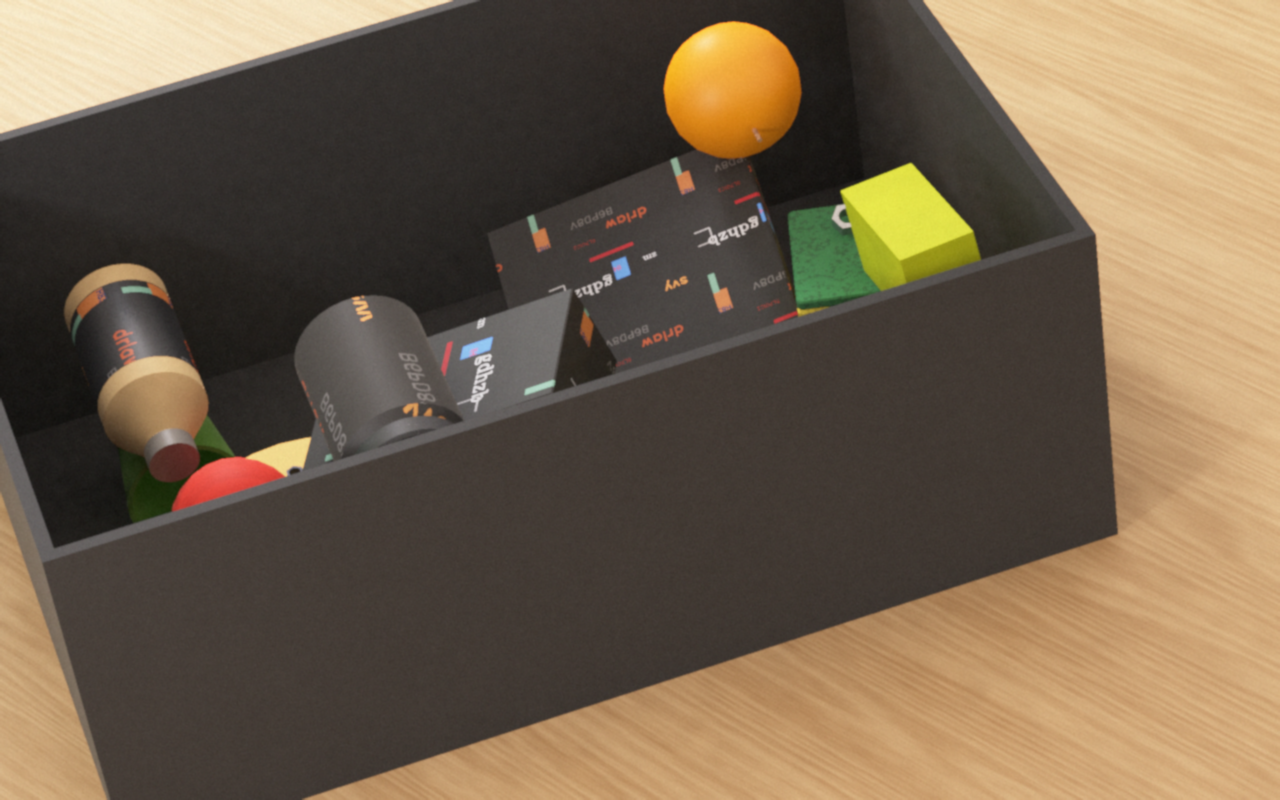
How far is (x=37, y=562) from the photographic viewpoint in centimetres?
231.4

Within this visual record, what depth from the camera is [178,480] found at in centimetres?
248.2

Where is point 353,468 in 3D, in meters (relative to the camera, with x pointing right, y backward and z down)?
(-0.152, -2.264, 0.036)

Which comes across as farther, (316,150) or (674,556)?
(316,150)

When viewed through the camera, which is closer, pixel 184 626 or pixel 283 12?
pixel 184 626

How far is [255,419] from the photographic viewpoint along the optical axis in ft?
8.707

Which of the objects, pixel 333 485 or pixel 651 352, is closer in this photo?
pixel 333 485

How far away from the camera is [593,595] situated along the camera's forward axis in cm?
237.0

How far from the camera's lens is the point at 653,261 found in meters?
2.552

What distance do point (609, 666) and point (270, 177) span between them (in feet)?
1.362

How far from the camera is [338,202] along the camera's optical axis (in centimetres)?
264.6

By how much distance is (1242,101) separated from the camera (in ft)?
9.139

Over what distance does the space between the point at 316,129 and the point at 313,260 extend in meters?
0.097

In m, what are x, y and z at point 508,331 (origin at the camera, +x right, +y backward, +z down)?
(-0.075, -2.423, -0.039)

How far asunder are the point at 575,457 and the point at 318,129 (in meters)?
0.394

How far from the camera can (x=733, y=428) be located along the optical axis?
233.3cm

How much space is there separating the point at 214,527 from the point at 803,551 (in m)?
0.350

